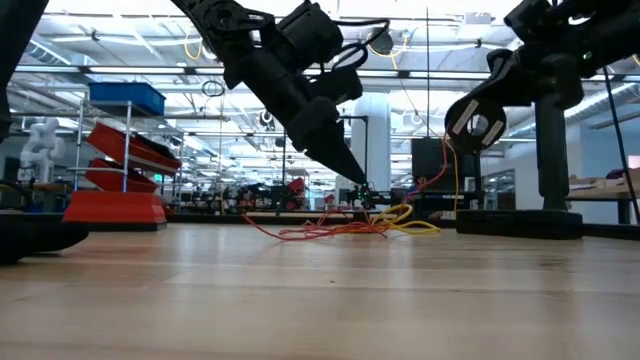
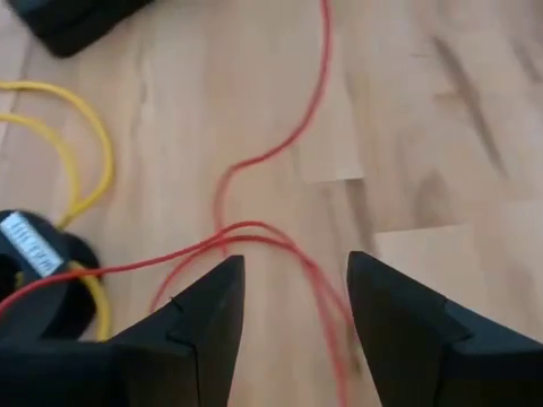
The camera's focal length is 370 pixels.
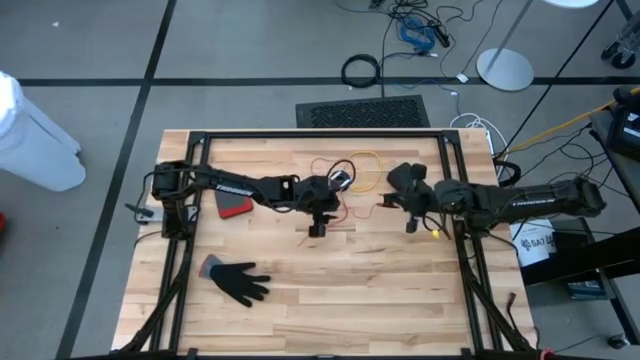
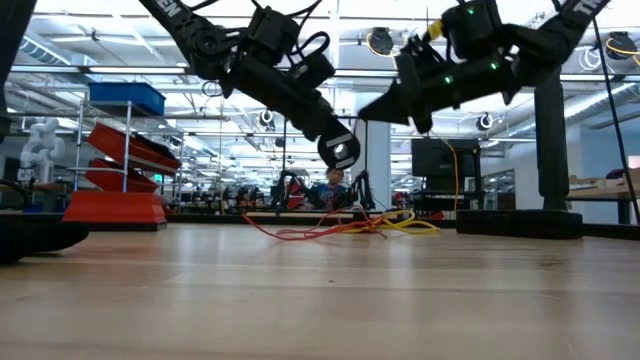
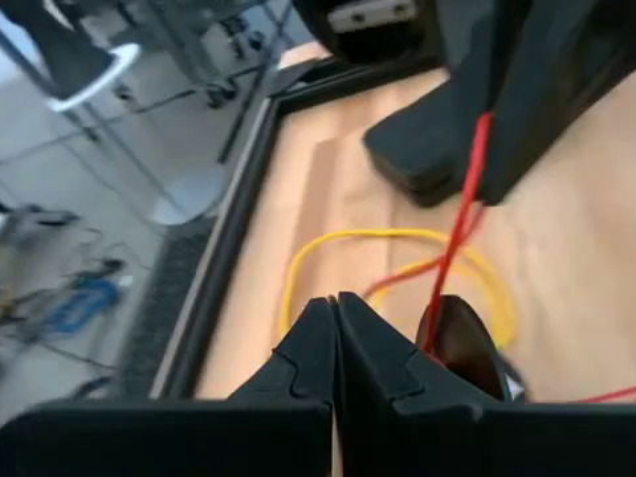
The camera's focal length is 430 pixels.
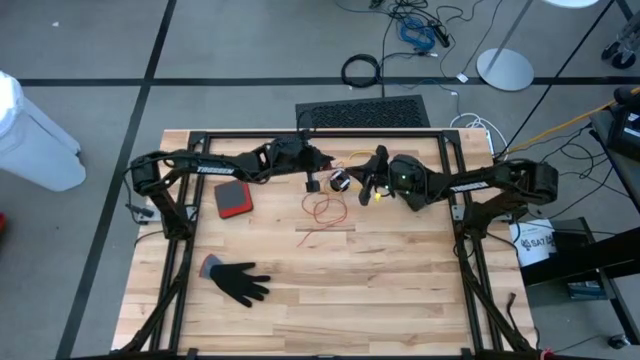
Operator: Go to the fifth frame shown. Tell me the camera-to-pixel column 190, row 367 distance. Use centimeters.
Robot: 31.5
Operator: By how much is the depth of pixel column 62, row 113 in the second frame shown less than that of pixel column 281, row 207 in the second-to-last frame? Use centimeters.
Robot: 18.2
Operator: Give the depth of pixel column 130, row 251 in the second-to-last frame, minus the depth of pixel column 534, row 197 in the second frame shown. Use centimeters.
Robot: 167.1
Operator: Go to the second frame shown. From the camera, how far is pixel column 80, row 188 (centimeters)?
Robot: 21.0
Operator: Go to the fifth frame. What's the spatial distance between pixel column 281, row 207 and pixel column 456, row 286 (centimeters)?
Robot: 19.0
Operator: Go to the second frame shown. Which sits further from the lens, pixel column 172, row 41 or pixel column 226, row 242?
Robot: pixel column 172, row 41
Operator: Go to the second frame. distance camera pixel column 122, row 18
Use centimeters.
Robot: 25.9
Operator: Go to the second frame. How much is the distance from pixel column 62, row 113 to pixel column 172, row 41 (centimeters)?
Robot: 8.7
